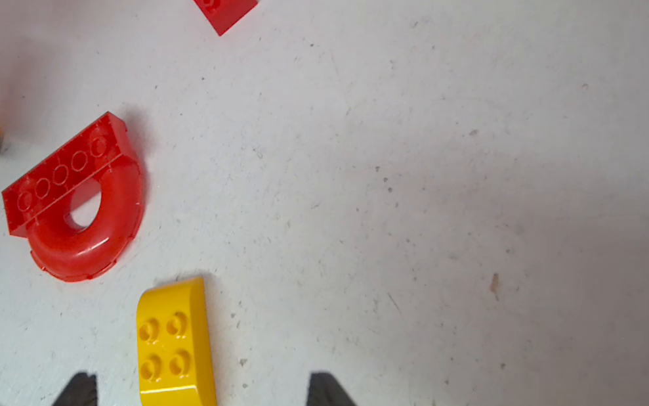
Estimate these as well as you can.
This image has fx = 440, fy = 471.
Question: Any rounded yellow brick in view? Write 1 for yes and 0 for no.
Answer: 1

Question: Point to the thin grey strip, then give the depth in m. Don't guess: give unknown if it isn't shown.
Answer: unknown

